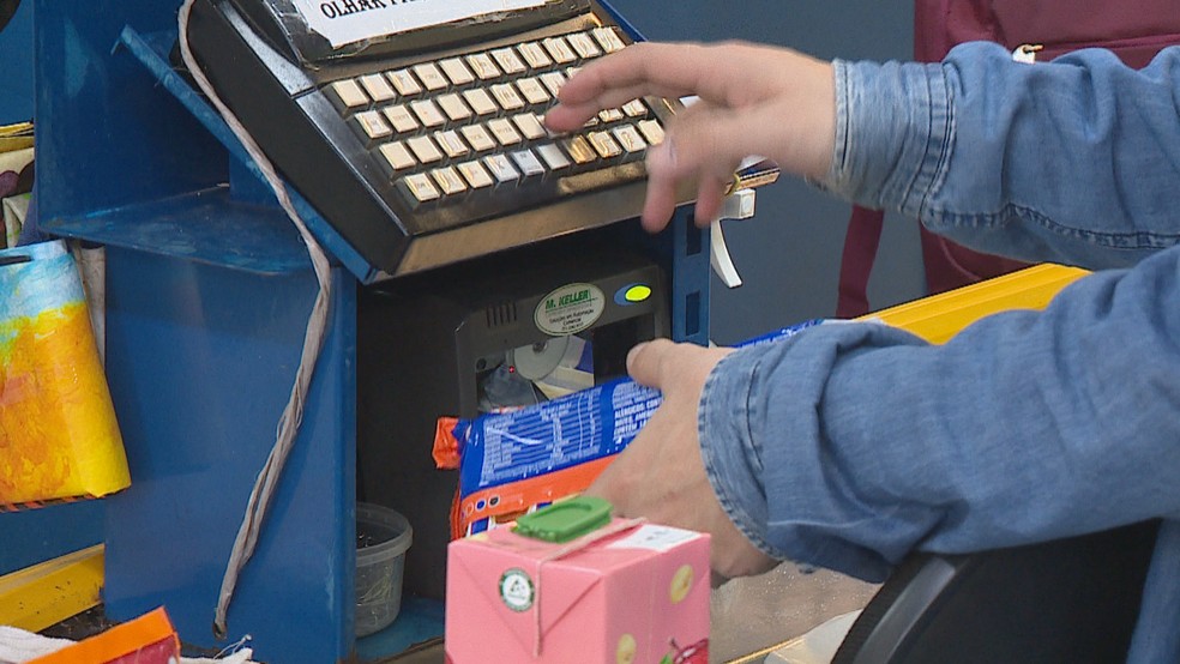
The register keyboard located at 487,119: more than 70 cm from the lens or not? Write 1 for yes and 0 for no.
1

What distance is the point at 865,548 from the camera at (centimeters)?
136 cm

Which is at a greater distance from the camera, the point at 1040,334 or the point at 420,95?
the point at 420,95

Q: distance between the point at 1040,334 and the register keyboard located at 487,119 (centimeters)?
48 cm

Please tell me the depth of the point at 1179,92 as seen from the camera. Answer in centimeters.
157 cm

